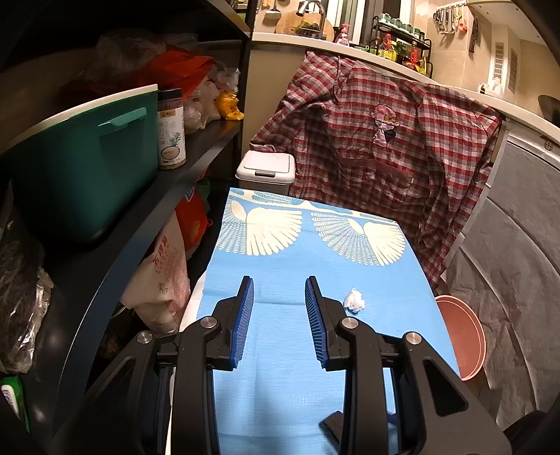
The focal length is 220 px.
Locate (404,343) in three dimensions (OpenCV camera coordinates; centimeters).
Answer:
(4.6, 4.3, 6.2)

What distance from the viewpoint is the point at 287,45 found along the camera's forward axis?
57.0cm

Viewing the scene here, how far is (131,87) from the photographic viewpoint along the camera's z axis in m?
0.27

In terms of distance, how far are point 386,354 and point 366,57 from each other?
0.88 m

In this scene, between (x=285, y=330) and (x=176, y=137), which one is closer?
(x=285, y=330)

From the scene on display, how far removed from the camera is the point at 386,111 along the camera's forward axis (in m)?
0.60

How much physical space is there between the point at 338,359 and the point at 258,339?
25.4 centimetres

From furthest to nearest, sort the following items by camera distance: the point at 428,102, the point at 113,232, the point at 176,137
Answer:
the point at 428,102 > the point at 176,137 > the point at 113,232

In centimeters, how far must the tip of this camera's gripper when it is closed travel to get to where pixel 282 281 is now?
24.8

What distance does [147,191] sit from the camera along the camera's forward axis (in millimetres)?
291

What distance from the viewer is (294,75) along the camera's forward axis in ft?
2.10

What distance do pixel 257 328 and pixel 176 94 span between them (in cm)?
40.6

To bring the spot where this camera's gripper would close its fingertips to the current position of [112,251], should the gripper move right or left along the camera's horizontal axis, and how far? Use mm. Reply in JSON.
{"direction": "left", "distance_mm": 192}

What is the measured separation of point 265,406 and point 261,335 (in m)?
0.11

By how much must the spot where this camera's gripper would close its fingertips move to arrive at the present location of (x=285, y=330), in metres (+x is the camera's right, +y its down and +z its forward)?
(0.007, 0.121, 0.170)

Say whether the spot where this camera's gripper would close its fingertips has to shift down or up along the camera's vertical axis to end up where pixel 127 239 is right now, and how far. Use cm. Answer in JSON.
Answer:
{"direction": "up", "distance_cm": 2.1}

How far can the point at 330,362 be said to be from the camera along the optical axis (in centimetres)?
6.3

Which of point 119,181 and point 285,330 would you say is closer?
point 119,181

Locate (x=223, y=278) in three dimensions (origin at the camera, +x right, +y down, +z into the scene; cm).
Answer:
(-9.6, 8.6, 35.0)

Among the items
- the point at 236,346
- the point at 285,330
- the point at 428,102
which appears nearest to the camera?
the point at 236,346

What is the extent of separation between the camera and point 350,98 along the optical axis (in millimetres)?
644

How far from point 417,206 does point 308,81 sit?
1.967 feet

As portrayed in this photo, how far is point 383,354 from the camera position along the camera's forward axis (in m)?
0.06

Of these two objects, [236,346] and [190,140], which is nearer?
[236,346]

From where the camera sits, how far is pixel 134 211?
0.25m

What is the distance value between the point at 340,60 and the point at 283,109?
295 millimetres

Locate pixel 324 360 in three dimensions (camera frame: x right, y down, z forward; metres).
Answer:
(0.016, 0.047, 0.064)
